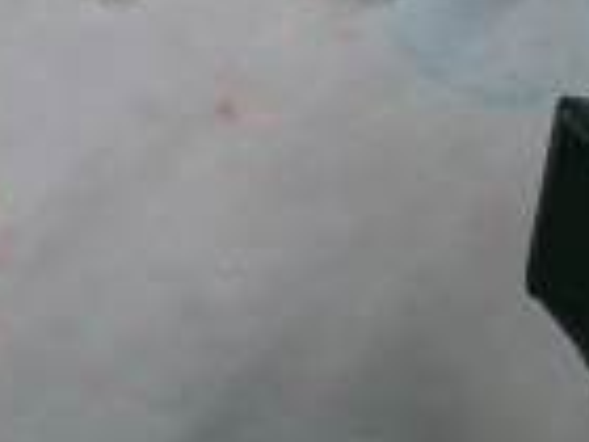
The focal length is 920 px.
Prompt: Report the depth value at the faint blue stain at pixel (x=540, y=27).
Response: 14.9 centimetres or so.

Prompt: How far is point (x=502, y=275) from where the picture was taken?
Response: Point (x=502, y=275) sits about 13.1 centimetres away.

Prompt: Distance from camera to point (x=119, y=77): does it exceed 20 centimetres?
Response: Nope.

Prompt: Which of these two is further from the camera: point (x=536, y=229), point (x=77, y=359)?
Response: Farther: point (x=77, y=359)

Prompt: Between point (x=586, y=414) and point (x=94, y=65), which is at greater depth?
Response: Looks like point (x=94, y=65).

